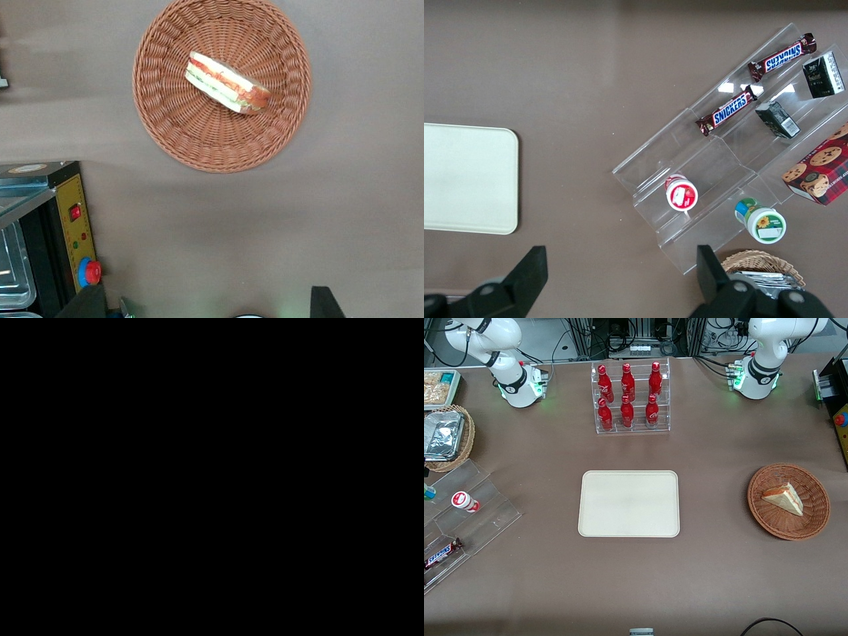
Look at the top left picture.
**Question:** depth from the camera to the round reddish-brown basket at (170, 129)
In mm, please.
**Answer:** 638 millimeters.

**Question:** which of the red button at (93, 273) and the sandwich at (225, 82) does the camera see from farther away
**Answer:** The red button.

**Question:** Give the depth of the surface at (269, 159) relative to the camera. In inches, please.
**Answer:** 26.1 inches.

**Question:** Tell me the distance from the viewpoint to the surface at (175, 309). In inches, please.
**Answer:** 29.5 inches.

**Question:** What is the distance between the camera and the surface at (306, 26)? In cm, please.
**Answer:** 60.7 centimeters.

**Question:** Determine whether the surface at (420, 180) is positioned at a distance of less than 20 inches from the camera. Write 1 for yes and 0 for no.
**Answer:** 0

